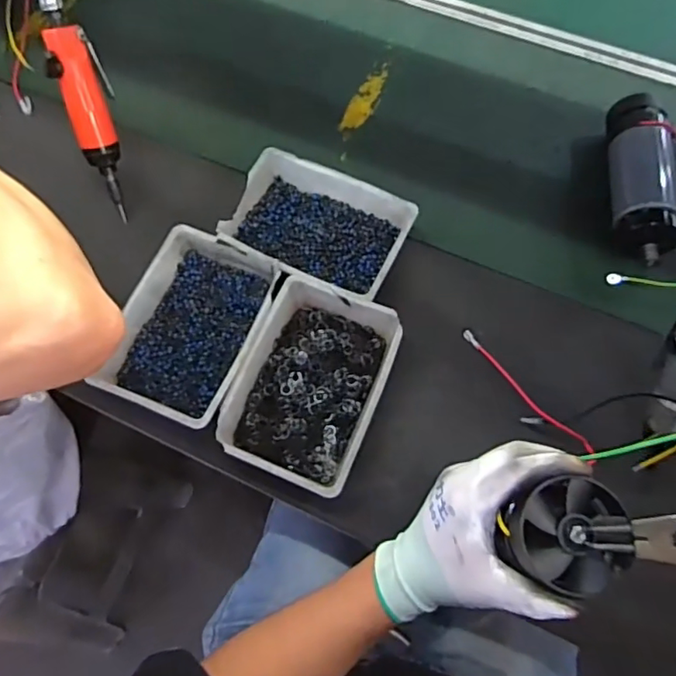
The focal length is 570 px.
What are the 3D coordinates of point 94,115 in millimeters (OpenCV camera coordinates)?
(-277, -254, 645)

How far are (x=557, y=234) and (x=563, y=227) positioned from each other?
0.041 feet

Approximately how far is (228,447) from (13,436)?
232 mm

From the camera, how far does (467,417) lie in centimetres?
62.2

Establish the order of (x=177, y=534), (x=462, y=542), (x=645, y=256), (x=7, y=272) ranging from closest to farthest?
(x=7, y=272) < (x=462, y=542) < (x=645, y=256) < (x=177, y=534)

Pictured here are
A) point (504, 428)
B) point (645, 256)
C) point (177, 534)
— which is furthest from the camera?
point (177, 534)

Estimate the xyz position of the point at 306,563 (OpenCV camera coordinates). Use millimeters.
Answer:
(-37, 267, 671)

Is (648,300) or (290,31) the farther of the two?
(290,31)

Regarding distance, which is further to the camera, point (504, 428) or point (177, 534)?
point (177, 534)

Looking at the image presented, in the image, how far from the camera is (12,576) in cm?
82.3

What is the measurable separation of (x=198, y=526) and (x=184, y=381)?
809mm

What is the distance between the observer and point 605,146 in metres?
0.756

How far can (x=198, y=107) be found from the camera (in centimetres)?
77.3

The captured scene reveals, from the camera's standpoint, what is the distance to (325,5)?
0.890 m

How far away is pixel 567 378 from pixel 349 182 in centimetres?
33.5

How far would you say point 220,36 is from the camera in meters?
0.825

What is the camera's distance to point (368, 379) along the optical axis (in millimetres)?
612

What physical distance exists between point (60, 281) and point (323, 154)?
1.708 ft

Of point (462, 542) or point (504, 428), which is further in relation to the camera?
point (504, 428)

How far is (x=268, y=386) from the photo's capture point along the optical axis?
0.605 m

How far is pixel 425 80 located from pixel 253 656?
2.532ft

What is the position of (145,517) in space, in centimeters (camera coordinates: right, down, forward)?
(-41.2, 38.4, 121.2)

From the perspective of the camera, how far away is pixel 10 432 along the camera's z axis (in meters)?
0.584
